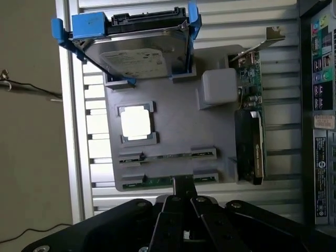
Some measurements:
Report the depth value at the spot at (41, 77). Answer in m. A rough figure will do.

Around 1.24 m.

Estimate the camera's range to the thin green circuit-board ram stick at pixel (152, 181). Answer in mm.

The thin green circuit-board ram stick at pixel (152, 181) sits about 311 mm away.

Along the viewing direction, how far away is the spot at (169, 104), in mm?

It's 318 mm away.

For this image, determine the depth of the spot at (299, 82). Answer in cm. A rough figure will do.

That's 32 cm.

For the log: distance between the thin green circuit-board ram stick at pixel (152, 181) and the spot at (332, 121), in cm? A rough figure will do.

My estimate is 26 cm.

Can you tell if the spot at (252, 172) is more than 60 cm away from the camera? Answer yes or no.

no

